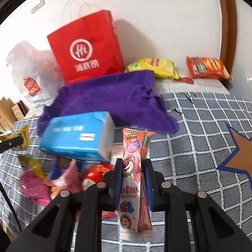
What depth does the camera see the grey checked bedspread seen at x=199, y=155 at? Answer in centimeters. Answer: ~18.0 cm
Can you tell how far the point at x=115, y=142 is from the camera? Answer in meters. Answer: ~0.244 m
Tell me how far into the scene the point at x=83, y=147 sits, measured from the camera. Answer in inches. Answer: ~7.2 in
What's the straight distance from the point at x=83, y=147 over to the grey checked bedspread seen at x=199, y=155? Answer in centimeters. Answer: ~19.9 cm
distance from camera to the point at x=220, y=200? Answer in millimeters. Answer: ~115 mm
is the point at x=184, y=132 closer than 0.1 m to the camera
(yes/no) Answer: No
